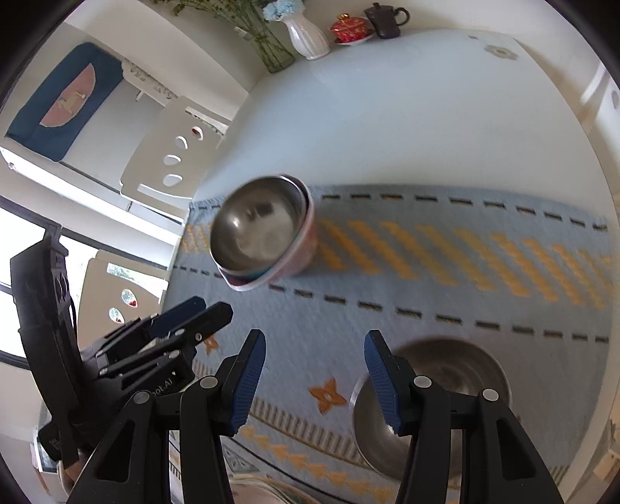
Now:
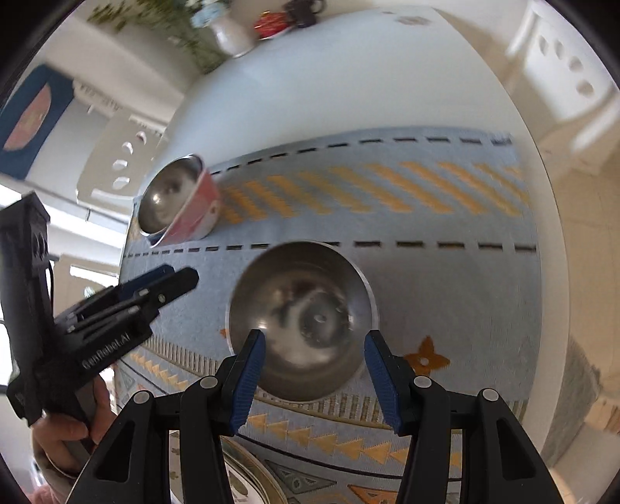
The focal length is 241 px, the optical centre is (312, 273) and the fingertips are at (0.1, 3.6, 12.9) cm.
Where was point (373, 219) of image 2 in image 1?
[496, 299]
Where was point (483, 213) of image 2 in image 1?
[580, 303]
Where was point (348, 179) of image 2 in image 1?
[475, 248]
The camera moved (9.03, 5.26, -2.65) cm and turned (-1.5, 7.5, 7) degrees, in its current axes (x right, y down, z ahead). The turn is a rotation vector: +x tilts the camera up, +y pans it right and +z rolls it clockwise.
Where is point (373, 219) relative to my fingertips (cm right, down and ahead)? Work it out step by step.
Same point in image 1: (496, 299)
Lens distortion: too large to triangulate
Depth by eye ≈ 22.5 cm
Right of the camera ≈ 6.0 cm
Down from the camera ≈ -5.3 cm
Offset = (right, down, depth) − fingertips = (6.0, -5.3, 22.5) − (0.1, 3.6, 12.9) = (5.9, -8.9, 9.6) cm
If I closed now, would that point be between the fingertips? no
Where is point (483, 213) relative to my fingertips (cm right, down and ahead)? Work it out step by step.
Same point in image 1: (580, 303)
Lens distortion: too large to triangulate
Depth by eye ≈ 18.2 cm
Right of the camera ≈ 16.4 cm
Down from the camera ≈ -5.8 cm
Offset = (right, down, depth) − fingertips = (16.4, -5.8, 18.2) − (0.1, 3.6, 12.9) = (16.3, -9.4, 5.3) cm
If I closed now, would that point be between the fingertips? no
